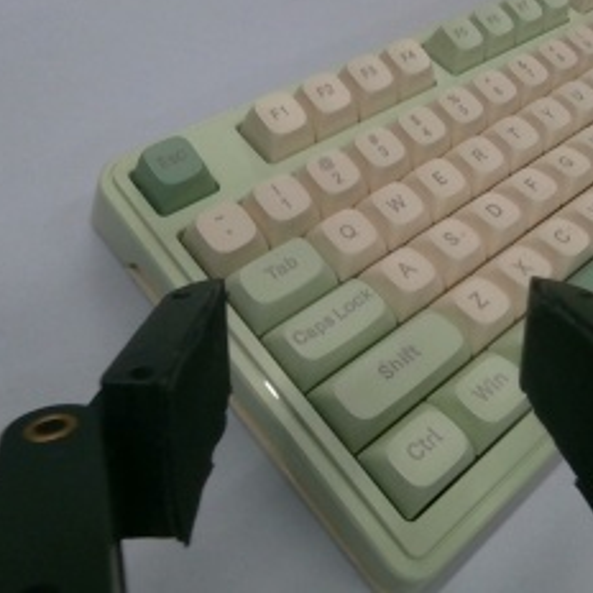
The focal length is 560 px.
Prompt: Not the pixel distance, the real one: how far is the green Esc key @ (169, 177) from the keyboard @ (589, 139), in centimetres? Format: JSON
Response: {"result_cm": 14}

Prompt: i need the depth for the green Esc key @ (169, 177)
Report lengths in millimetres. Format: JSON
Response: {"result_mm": 154}

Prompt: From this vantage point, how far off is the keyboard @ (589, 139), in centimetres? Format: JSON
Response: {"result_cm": 19}

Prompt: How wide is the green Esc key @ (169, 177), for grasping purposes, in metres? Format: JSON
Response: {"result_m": 0.02}

